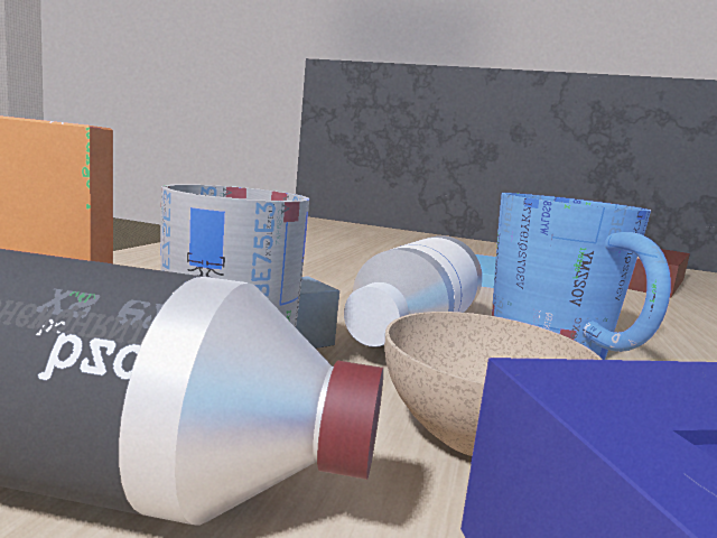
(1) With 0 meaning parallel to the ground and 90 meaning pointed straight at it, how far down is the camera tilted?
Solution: 12 deg
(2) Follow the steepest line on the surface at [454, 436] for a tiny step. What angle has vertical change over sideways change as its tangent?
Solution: 49 deg
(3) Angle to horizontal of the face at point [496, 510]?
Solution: 90 deg
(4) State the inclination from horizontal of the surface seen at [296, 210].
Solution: 90 deg
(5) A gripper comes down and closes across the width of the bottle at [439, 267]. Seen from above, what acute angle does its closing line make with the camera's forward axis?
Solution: 65 deg
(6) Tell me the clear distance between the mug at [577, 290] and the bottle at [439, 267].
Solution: 0.4 inches
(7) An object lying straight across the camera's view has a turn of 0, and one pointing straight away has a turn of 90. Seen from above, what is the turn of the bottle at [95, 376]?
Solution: 9 deg
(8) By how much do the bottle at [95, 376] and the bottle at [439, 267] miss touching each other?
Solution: 3.3 inches
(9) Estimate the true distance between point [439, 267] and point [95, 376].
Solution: 7.7 inches
